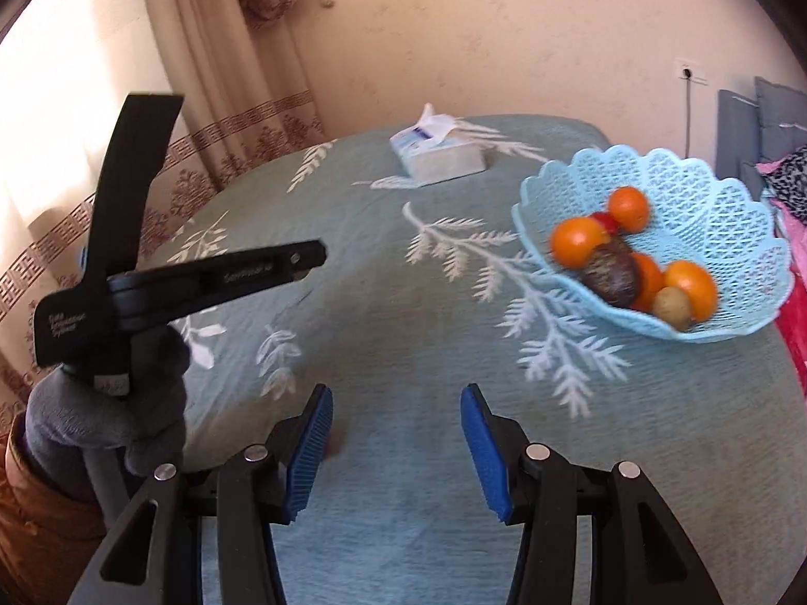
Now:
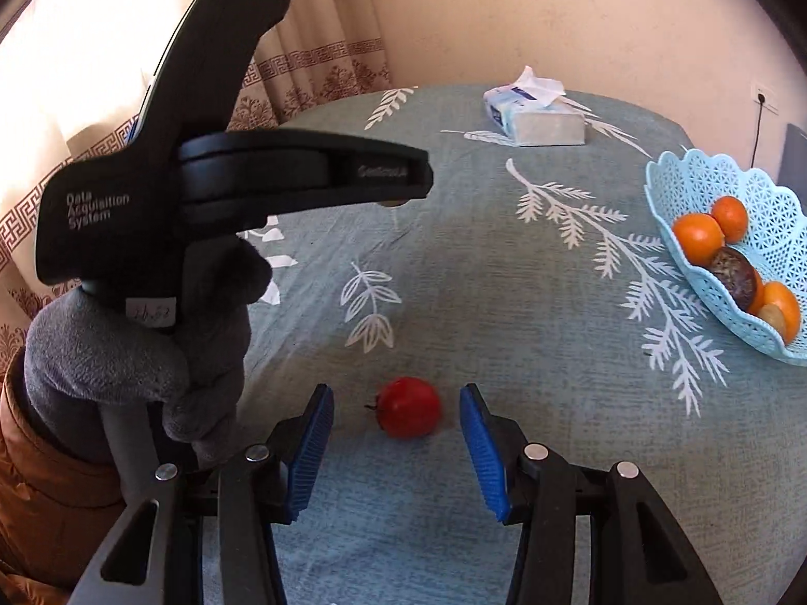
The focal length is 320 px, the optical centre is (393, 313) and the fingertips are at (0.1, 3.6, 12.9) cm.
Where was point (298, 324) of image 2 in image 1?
[226, 383]
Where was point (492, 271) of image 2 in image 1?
[378, 316]
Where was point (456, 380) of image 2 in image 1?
[343, 416]
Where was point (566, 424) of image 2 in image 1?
[436, 444]
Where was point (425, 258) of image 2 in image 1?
[323, 313]
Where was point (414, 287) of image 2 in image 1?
[313, 340]
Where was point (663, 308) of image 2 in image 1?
[547, 318]
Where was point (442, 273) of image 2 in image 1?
[336, 325]
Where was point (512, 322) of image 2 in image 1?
[390, 359]
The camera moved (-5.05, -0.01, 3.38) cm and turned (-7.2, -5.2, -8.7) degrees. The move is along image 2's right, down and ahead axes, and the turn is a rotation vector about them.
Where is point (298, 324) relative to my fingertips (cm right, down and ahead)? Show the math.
In image 1: (226, 383)
Lens distortion: too large to triangulate
Depth by eye ~ 19.4 cm
Right of the camera = (x - centre x) * depth / focal length = (298 - 393) * 19.4 / 320 = -5.8 cm
Down from the camera = (y - centre y) * depth / focal length = (324 - 313) * 19.4 / 320 = 0.7 cm
Offset = (right, down, depth) - fingertips = (-5.8, 0.7, 19.4) - (0.1, 3.6, 12.9) = (-5.9, -2.9, 6.5) cm
Between the fingers? no
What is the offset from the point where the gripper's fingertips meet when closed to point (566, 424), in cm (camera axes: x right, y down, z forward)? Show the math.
In image 1: (436, 444)
Lens distortion: too large to triangulate
Depth by eye ~ 12.1 cm
Right of the camera ~ 7.7 cm
Down from the camera ~ 4.9 cm
Offset = (right, down, depth) - fingertips = (7.7, 4.9, 12.1) - (0.1, 3.6, 12.9) = (7.6, 1.3, -0.8) cm
Between the fingers? no
